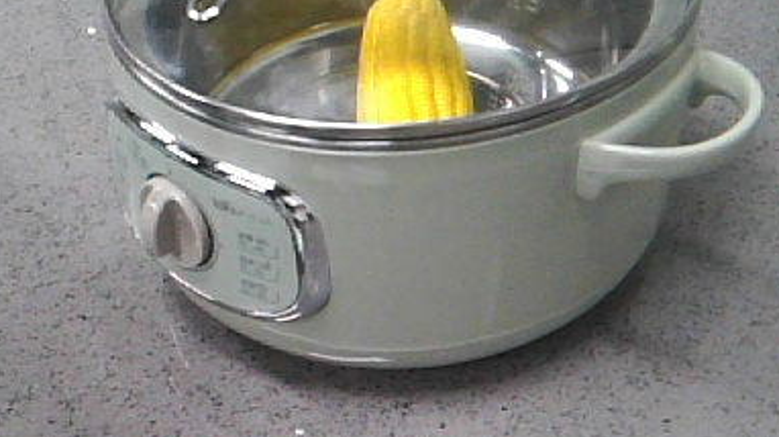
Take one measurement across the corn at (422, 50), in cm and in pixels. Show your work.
Actual size: about 4.5 cm
Edges: (361, 50), (459, 50)
Apparent size = 459 - 361 = 98 px
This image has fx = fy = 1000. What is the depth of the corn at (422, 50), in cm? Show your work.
Distance from the camera = focal length * actual size / apparent size = 1000 * 4.5 / 98 = 45.9 cm
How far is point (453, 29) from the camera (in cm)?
50.6
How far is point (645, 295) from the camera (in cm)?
45.4
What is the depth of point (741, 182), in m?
0.497
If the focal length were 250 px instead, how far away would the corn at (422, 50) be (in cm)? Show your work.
Distance from the camera = focal length * actual size / apparent size = 250 * 4.5 / 98 = 11.5 cm
